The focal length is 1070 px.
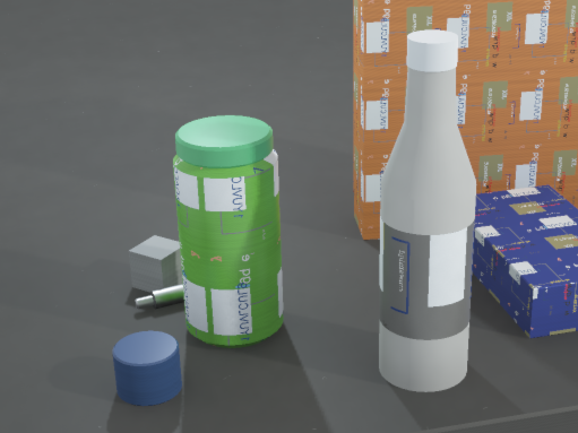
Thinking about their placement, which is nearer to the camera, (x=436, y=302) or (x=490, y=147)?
(x=436, y=302)

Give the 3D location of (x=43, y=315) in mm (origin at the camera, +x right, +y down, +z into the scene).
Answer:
(-185, 75, 812)

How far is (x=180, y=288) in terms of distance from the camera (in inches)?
32.17

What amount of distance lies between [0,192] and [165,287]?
0.915 feet

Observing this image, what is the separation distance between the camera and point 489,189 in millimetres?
906

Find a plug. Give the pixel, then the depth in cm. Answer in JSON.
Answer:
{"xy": [162, 297], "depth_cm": 81.0}

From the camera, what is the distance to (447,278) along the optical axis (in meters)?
0.67

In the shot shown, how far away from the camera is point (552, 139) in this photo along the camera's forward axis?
893 mm

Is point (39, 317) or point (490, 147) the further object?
point (490, 147)

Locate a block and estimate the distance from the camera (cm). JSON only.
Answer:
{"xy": [155, 263], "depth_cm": 82.5}

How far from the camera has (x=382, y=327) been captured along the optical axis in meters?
0.71

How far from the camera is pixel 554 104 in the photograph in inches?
34.66

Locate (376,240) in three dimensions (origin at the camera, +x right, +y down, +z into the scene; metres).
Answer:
(0.074, 0.020, 0.914)

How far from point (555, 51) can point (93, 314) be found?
42.0 centimetres

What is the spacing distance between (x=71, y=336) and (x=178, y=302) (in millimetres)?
84

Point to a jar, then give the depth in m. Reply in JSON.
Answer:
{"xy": [229, 230], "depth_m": 0.717}

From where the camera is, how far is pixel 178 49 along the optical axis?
1.47 m

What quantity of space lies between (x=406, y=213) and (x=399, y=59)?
0.23m

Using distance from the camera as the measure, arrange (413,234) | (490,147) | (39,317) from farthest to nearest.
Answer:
(490,147) → (39,317) → (413,234)

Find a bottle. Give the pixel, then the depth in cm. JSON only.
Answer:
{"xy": [426, 228], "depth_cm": 65.5}

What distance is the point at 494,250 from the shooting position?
0.80 m
